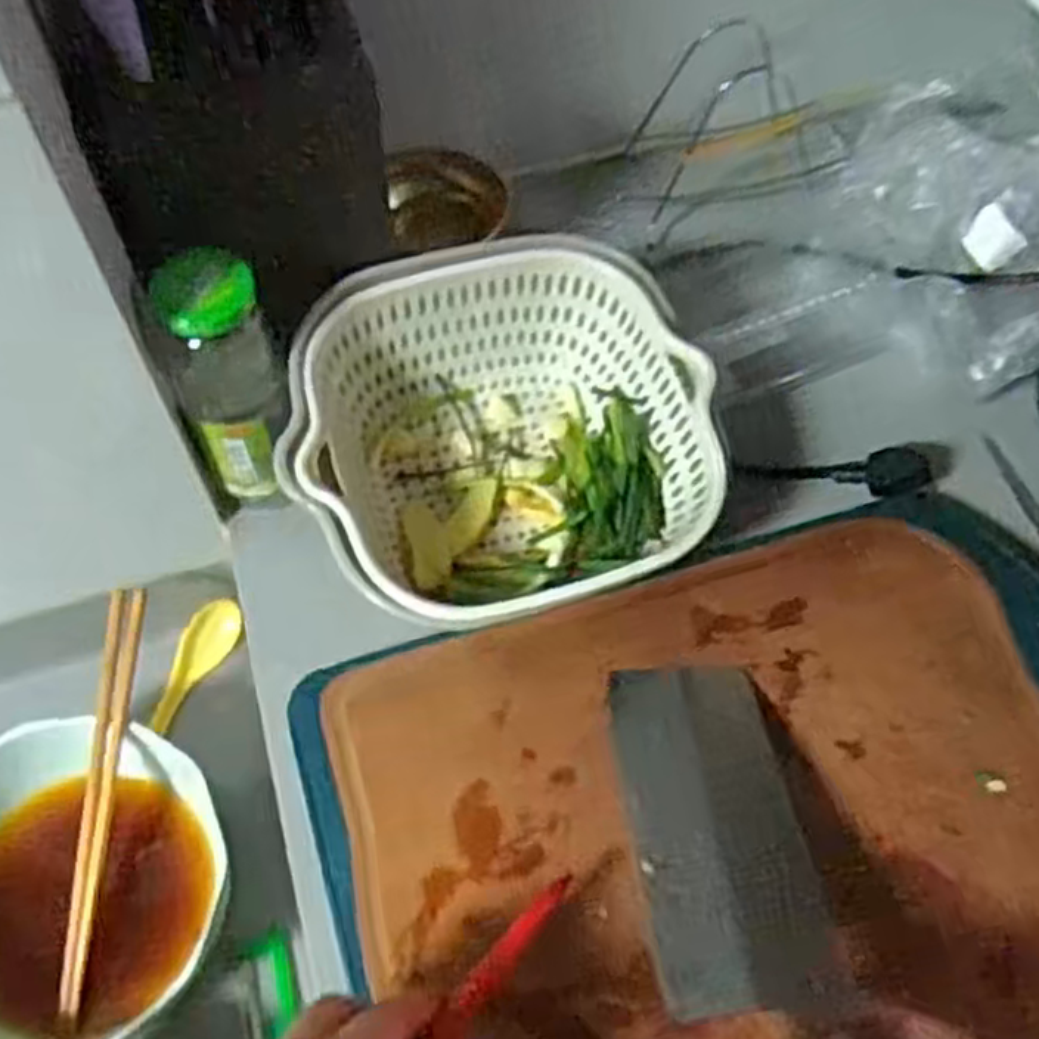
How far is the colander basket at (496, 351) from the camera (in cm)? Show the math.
Edges: (274, 452), (726, 452)
True size ≈ 24.4 cm
Apparent size = 726 - 274 = 452 px
Focal length ≈ 1040 px
Distance from the camera = focal length * true size / apparent size = 1040 * 24.4 / 452 = 56.1 cm
